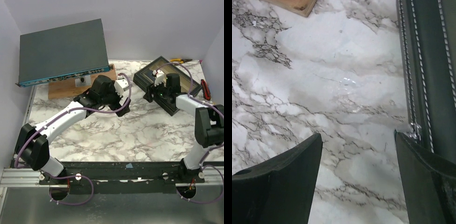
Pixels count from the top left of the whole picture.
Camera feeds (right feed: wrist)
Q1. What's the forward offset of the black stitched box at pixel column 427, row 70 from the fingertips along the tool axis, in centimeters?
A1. 2.9 centimeters.

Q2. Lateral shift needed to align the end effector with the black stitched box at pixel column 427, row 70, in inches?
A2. 2.0 inches to the right.

